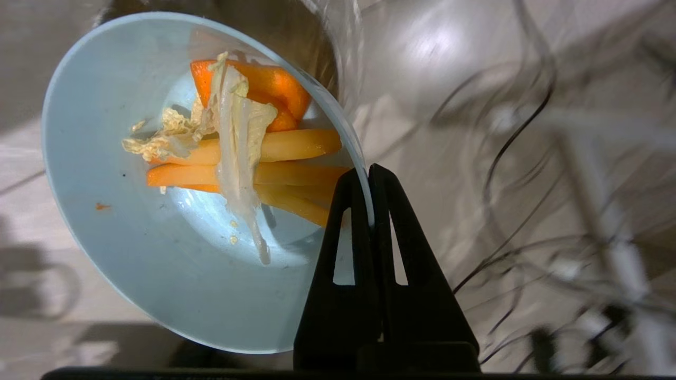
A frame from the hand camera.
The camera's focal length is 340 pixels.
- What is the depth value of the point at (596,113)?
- About 23.9 in
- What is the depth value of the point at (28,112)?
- About 21.9 in
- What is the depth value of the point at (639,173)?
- About 25.7 in
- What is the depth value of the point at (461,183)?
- About 24.8 in
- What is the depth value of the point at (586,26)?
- About 22.3 in
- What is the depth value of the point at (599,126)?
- About 24.2 in
